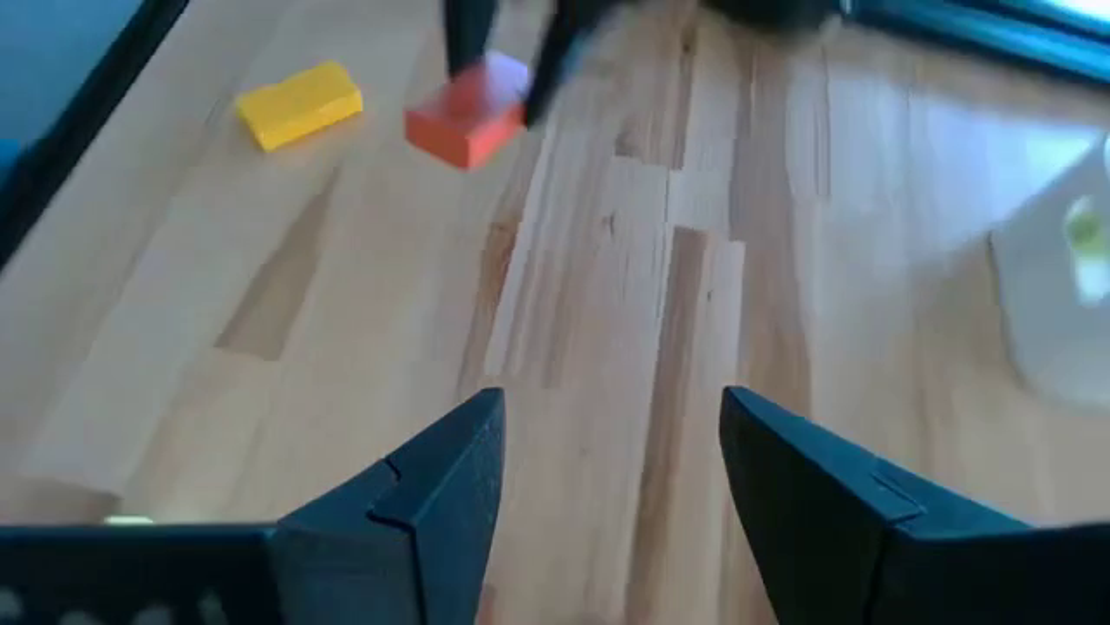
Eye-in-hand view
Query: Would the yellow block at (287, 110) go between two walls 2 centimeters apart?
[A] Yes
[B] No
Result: B
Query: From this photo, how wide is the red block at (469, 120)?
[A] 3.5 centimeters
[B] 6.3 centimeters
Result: A
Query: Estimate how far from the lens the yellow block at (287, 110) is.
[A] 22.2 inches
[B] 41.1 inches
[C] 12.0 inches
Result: C
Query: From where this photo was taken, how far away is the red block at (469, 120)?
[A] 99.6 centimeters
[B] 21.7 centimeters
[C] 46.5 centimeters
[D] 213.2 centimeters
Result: B
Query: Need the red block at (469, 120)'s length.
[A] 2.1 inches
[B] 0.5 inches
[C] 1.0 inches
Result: A
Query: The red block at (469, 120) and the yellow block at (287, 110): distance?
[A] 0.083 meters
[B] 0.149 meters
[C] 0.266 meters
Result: B
